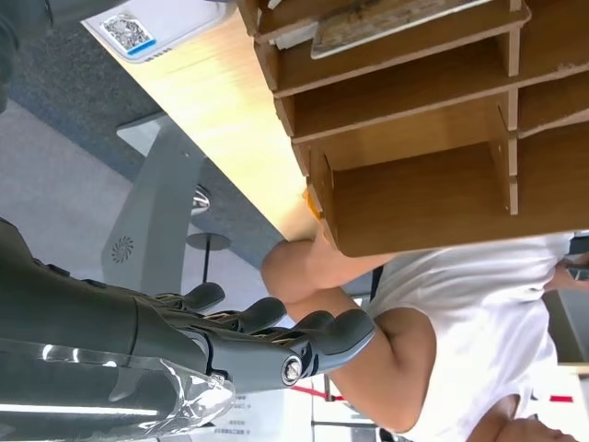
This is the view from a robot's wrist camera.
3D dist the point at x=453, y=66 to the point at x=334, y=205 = 0.11 metres
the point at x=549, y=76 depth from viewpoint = 0.18 metres
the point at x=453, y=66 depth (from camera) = 0.20 metres
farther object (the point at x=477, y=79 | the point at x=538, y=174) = the point at x=538, y=174
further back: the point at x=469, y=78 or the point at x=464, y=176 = the point at x=464, y=176
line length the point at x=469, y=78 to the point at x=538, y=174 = 0.09 metres
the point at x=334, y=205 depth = 0.27 metres
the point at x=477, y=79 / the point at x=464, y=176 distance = 0.08 metres
